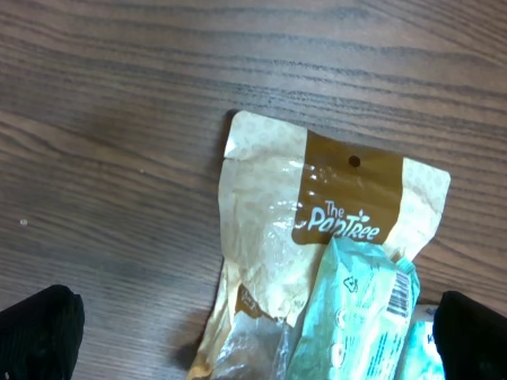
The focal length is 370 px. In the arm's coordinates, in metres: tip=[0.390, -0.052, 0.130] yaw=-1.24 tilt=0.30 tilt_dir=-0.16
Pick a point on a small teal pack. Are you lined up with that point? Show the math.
Small teal pack: pixel (365, 293)
Spot straight below the gripper: (225, 202)
Offset right in the picture ≈ 0.075 m
Offset up in the picture ≈ -0.048 m
Picture right, in the arm's axes = (cos(yaw), sin(yaw)) = (cos(-1.24), sin(-1.24)) = (0.325, -0.946)
Picture up, in the arm's axes = (-sin(yaw), cos(yaw)) = (0.946, 0.325)
Move = offset right · picture right + offset up · picture up = 0.075 · (0.325, -0.946) + (-0.048) · (0.946, 0.325) = (-0.021, -0.087) m
New position = tip + move = (0.390, -0.052) + (-0.021, -0.087) = (0.369, -0.139) m
Distance to move = √((-0.021)² + (-0.087)²) = 0.089 m
Lined up (within 0.02 m)? 0.089 ≥ 0.02, so no
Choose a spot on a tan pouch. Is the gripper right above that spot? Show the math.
Tan pouch: pixel (313, 187)
Spot straight below the gripper: (225, 202)
Offset right in the picture ≈ 0.048 m
Offset up in the picture ≈ 0.009 m
Picture right, in the arm's axes = (cos(yaw), sin(yaw)) = (cos(-1.24), sin(-1.24)) = (0.325, -0.946)
Picture up, in the arm's axes = (-sin(yaw), cos(yaw)) = (0.946, 0.325)
Move = offset right · picture right + offset up · picture up = 0.048 · (0.325, -0.946) + 0.009 · (0.946, 0.325) = (0.024, -0.042) m
New position = tip + move = (0.390, -0.052) + (0.024, -0.042) = (0.414, -0.094) m
Distance to move = √(0.024² + (-0.042)²) = 0.048 m
Lined up (within 0.02 m)? 0.048 ≥ 0.02, so no
